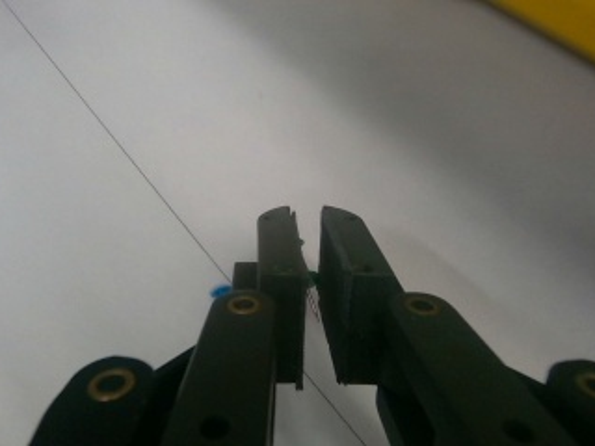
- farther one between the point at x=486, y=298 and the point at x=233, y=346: the point at x=486, y=298
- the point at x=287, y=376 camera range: 3.2 in
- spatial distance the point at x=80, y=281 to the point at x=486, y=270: 5.1 in
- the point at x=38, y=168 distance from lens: 5.8 in
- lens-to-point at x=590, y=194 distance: 5.3 in
